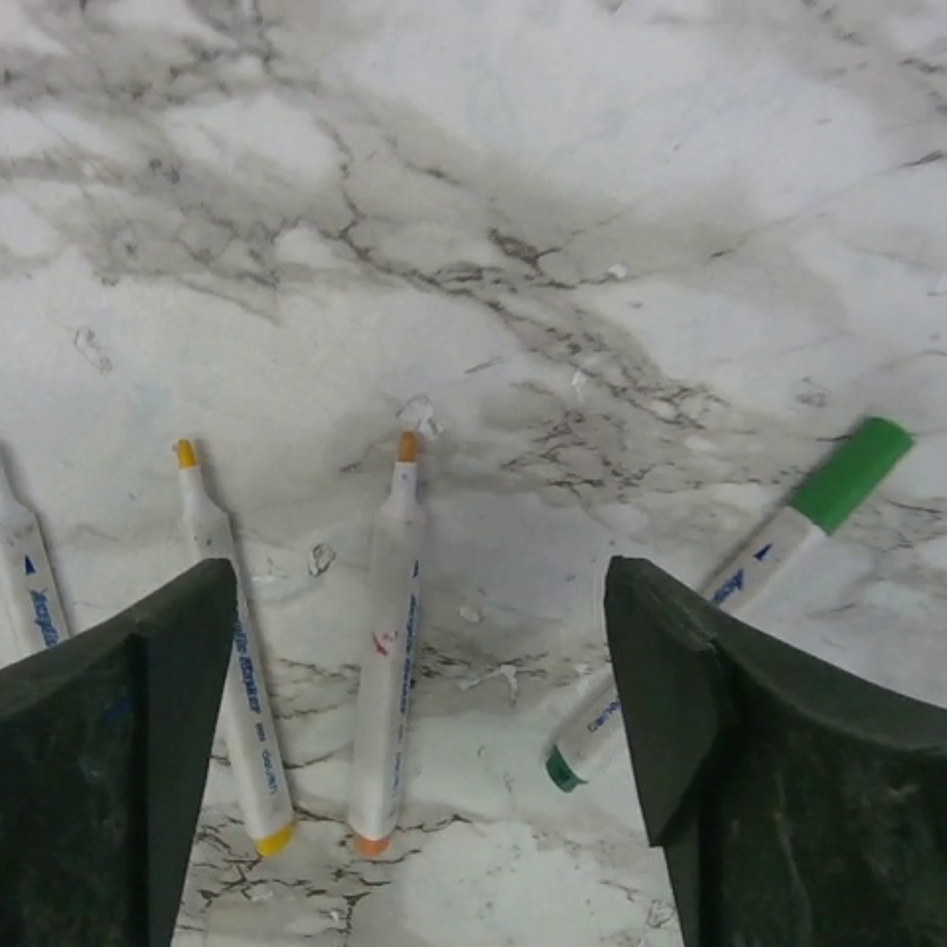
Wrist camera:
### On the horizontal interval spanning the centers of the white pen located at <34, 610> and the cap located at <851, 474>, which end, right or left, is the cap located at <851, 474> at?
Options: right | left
right

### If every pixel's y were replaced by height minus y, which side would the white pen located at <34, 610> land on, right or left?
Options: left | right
left

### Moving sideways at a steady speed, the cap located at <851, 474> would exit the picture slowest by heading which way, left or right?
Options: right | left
left

